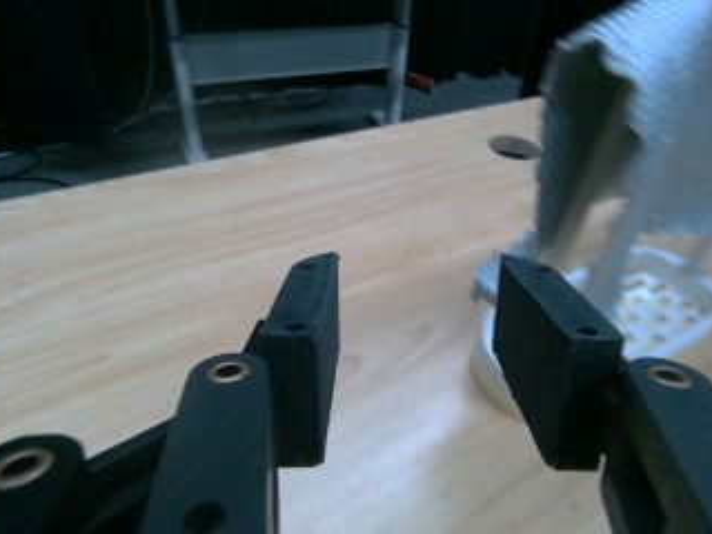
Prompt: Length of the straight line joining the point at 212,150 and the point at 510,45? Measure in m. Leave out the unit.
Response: 1.64

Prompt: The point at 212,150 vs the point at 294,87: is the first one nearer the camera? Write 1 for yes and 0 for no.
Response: 1

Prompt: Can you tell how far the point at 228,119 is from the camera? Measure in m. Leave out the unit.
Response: 1.86

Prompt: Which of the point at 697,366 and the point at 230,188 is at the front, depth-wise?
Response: point at 697,366

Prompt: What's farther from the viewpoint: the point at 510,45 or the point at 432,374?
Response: point at 510,45

